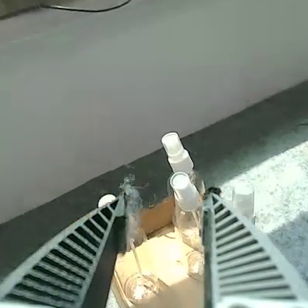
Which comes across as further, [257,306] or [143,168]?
[143,168]

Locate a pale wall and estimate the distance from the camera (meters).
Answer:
(121, 82), 0.490 meters

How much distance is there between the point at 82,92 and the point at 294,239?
31.9cm

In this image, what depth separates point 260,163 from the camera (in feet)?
1.717

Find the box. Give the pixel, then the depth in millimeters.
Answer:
(156,216), 445 millimeters

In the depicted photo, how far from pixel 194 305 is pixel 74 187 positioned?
259 mm

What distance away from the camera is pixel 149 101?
52.9cm

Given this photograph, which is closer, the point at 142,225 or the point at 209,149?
the point at 142,225

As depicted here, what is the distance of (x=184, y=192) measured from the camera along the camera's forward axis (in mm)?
319

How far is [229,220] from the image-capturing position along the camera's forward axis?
0.112m

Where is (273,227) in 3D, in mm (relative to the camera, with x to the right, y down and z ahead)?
(143, 88, 435)

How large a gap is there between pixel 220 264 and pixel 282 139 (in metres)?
0.499

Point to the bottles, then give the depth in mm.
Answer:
(183, 199), 328 mm

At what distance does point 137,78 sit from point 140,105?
44 mm

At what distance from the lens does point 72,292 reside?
0.293 feet

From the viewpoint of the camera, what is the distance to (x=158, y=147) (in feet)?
1.913

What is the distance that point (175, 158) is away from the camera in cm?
36.5

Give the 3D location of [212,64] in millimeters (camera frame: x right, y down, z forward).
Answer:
(91, -138, 553)

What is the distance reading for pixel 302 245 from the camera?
16.12 inches
